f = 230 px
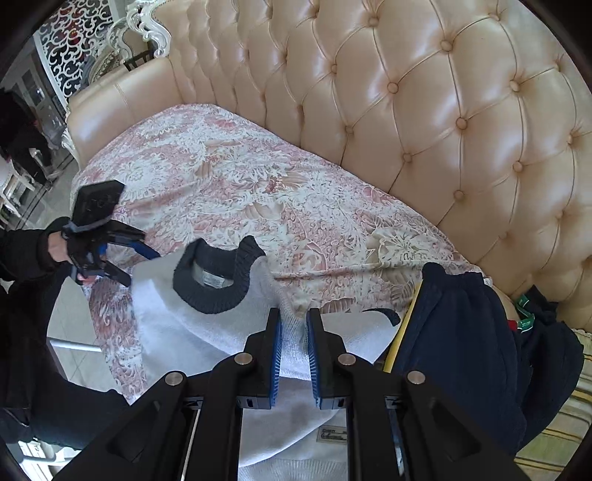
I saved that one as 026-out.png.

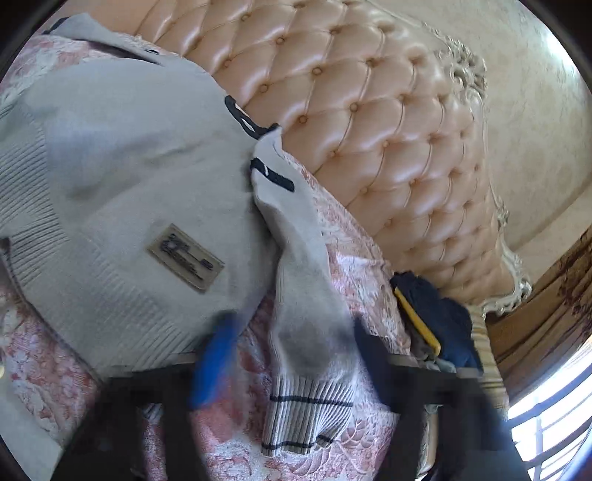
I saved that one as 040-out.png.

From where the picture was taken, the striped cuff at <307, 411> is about 9.5 cm away.
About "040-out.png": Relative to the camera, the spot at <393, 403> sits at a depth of 6.1 cm.
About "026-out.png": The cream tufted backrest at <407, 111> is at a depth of 32.2 cm.
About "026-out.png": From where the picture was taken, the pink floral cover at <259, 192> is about 44.3 cm away.
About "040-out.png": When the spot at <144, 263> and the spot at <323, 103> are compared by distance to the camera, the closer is the spot at <144, 263>.
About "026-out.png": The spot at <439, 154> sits 32.7 cm from the camera.
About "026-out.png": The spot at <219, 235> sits 37.6 cm from the camera.
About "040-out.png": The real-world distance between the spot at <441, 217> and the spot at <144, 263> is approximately 78.6 cm.
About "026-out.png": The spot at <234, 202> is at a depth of 41.6 cm.
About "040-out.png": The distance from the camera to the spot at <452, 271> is 75.3 cm.
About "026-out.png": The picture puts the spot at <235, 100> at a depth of 59.9 cm.
